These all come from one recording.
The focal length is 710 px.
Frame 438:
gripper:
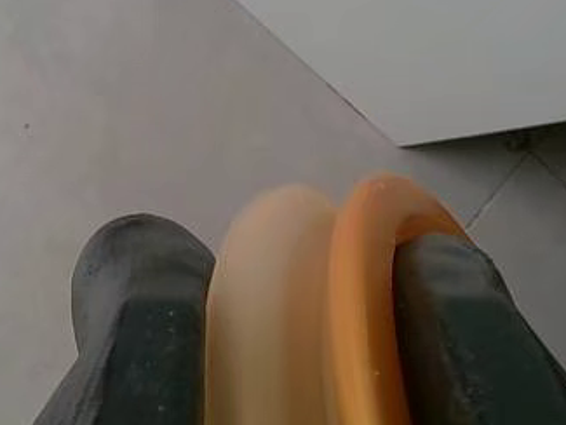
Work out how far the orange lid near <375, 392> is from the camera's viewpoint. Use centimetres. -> 7 cm
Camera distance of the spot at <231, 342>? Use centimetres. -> 8 cm
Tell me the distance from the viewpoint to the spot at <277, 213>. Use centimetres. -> 10 cm
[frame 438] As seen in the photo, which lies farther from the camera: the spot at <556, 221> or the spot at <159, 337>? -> The spot at <556, 221>
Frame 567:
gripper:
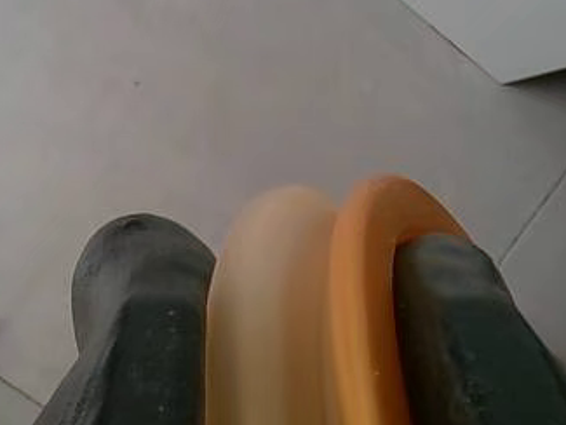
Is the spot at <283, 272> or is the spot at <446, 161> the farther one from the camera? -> The spot at <446, 161>
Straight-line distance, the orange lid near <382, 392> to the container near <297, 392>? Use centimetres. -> 1 cm
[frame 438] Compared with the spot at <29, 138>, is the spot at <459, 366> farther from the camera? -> No
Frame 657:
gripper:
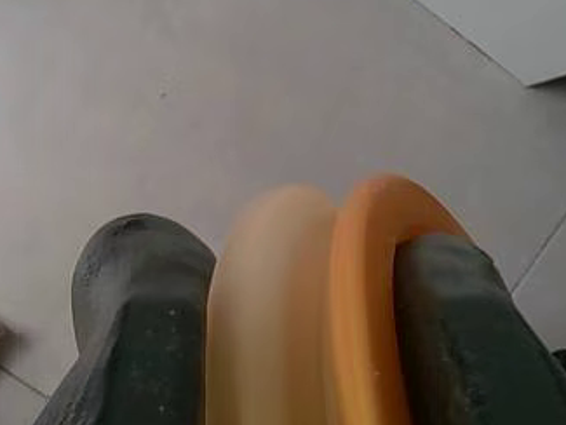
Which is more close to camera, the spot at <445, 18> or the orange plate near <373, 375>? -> The orange plate near <373, 375>
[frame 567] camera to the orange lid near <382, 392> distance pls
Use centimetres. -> 7 cm
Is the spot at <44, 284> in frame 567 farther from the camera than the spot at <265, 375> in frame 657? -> Yes
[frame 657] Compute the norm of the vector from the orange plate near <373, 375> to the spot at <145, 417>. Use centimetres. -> 2 cm
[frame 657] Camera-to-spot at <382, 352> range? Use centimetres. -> 7 cm
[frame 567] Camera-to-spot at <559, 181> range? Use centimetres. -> 70 cm
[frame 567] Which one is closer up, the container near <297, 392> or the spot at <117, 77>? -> The container near <297, 392>
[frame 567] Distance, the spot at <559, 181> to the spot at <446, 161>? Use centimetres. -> 12 cm
